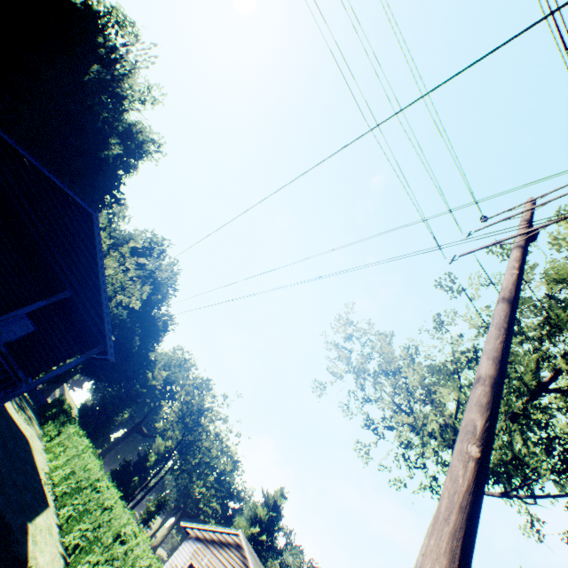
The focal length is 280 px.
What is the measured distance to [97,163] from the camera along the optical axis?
1694 inches

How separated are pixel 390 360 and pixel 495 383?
53.1 ft

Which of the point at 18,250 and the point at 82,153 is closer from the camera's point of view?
the point at 18,250

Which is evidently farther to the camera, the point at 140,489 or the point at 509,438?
the point at 140,489

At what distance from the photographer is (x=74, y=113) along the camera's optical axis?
3588 centimetres

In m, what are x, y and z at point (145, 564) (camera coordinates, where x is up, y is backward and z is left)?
(-8.79, -8.88, 4.32)

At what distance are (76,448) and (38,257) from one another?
15394 millimetres

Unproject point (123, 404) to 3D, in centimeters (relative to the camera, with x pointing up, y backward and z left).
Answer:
(-3107, -7338, 4139)

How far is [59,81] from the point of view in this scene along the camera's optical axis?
32375 millimetres

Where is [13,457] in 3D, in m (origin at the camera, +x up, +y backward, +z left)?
(-8.03, -13.14, 12.50)

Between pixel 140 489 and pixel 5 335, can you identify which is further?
pixel 140 489

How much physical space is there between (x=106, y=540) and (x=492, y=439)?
14.3 metres

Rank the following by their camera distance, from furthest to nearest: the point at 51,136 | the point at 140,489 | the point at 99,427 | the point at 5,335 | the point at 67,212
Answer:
the point at 99,427
the point at 140,489
the point at 51,136
the point at 5,335
the point at 67,212

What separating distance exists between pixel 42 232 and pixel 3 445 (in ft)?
32.8

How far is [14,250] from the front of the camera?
1399 centimetres

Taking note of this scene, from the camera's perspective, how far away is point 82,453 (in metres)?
18.6

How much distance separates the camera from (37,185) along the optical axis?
11.0 meters

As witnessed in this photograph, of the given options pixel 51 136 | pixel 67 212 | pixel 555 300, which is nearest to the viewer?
pixel 555 300

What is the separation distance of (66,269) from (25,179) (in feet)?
12.0

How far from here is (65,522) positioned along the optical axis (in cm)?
1302

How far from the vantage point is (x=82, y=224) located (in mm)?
11773

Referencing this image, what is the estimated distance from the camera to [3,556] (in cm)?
684

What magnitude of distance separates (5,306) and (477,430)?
728 inches
